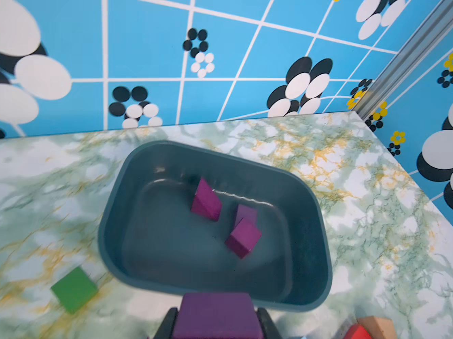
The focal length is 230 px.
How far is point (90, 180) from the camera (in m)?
0.302
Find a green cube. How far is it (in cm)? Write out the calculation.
Position in the image: (74, 290)
Opposite edges: (64, 277), (85, 303)
Span in pixels = √((85 − 64)² + (303 − 277)²) = 33 px
Actual span ≈ 3.3 cm
Distance from the camera = focal length × actual span ÷ span in pixels = 230 × 3.3 ÷ 33 = 23.0 cm
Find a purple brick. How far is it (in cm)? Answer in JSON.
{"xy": [207, 205], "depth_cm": 29.6}
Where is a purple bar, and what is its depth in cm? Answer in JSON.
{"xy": [250, 211], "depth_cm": 32.1}
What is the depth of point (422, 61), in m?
0.506
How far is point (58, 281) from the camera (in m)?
0.224
